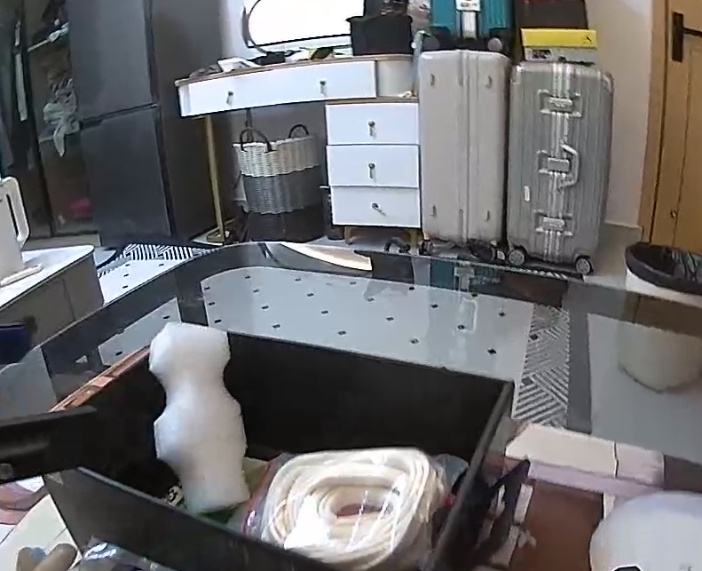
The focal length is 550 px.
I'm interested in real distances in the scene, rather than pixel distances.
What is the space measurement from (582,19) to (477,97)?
0.495m

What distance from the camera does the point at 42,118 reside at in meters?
2.502

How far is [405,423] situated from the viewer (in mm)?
246

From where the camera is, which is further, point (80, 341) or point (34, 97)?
point (34, 97)

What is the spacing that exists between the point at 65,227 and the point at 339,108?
5.656ft

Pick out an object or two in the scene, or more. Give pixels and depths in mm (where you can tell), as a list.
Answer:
- bagged white rope coil (353, 502)
- glass table (353, 306)
- black box (264, 564): 147 mm

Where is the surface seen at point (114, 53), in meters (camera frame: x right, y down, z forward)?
(-1.031, -1.089, 2.115)

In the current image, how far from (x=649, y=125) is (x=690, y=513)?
2182mm

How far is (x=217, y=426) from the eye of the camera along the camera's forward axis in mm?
239

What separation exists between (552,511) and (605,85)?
1688 millimetres

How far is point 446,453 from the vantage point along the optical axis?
23.9 centimetres

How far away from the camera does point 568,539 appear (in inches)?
8.75

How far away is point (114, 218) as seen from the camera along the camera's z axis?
2456 millimetres

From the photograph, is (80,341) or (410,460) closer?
(410,460)

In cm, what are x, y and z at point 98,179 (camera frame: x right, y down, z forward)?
(-120.1, -56.7, 240.9)

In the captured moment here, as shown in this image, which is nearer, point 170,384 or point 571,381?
point 170,384

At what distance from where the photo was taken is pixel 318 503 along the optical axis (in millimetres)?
202

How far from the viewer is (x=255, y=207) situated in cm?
222.5
